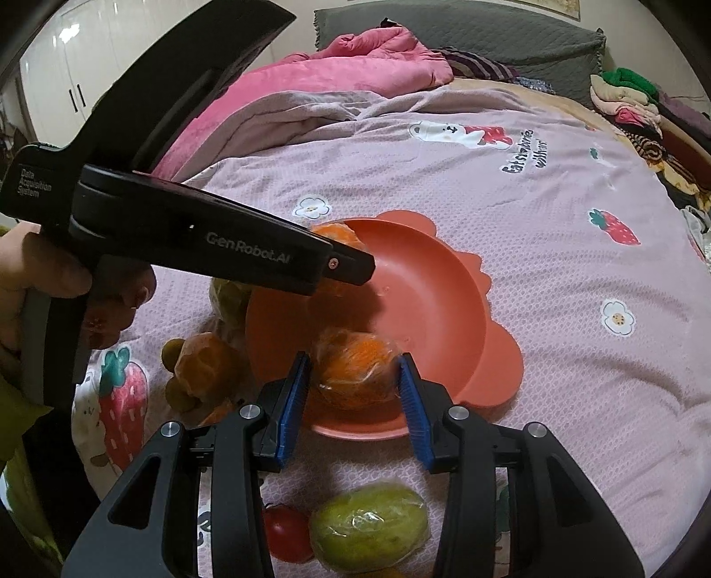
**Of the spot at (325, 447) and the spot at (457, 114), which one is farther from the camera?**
the spot at (457, 114)

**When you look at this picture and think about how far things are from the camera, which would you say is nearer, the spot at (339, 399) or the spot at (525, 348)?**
the spot at (339, 399)

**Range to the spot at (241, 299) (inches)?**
~6.3 inches

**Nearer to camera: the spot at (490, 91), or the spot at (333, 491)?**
the spot at (333, 491)

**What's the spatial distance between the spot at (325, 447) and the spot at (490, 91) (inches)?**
~28.3 inches

